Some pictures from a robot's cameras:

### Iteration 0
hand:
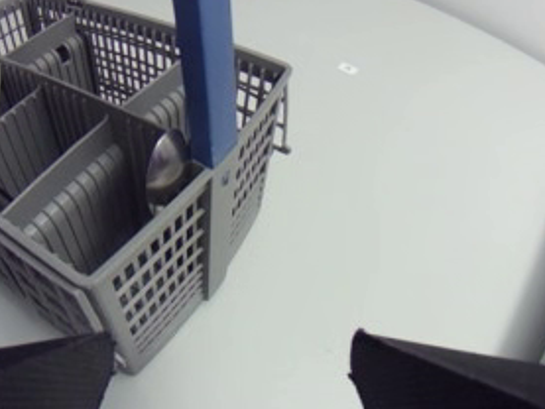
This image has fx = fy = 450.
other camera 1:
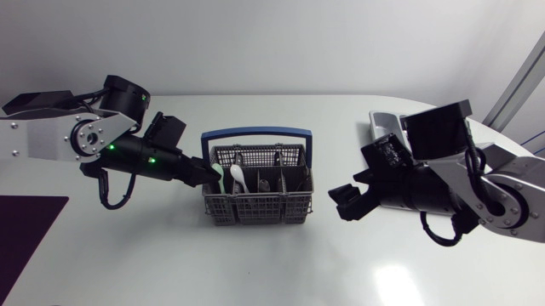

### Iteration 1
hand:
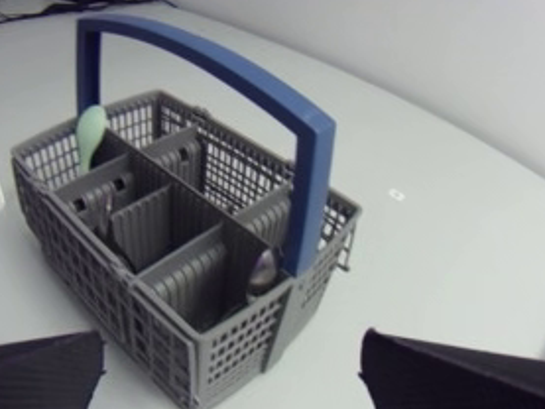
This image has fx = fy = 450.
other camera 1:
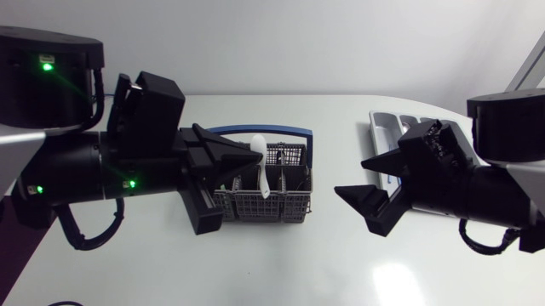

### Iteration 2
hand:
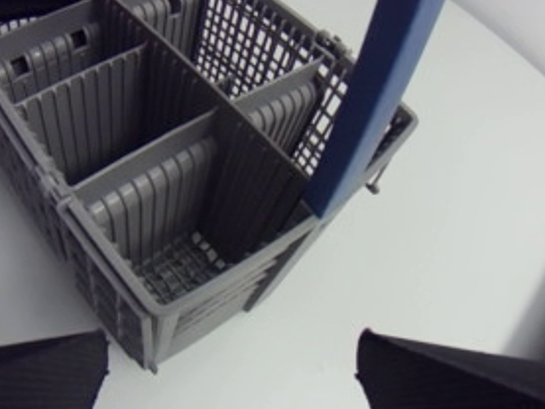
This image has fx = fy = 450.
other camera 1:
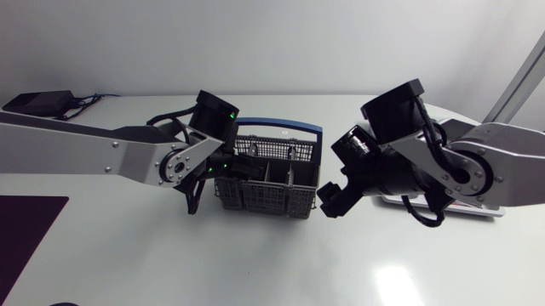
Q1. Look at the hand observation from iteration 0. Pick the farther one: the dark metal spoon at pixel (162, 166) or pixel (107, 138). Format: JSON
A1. {"estimate": "pixel (107, 138)"}

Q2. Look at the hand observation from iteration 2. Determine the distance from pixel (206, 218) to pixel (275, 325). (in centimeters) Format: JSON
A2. {"estimate_cm": 7.5}

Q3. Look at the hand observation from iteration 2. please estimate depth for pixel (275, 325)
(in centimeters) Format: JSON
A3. {"estimate_cm": 25.7}

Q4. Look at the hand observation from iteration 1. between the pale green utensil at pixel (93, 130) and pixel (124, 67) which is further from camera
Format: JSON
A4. {"estimate": "pixel (124, 67)"}

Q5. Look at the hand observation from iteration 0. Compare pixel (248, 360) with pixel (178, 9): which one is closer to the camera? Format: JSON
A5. {"estimate": "pixel (178, 9)"}

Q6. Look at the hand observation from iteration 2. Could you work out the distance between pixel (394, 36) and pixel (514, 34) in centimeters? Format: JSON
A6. {"estimate_cm": 56.7}

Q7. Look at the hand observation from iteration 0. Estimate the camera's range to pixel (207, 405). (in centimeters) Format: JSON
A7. {"estimate_cm": 22.3}

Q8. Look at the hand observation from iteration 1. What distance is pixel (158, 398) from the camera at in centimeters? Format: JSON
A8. {"estimate_cm": 29.0}

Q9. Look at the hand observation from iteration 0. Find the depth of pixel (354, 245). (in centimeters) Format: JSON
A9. {"estimate_cm": 30.3}

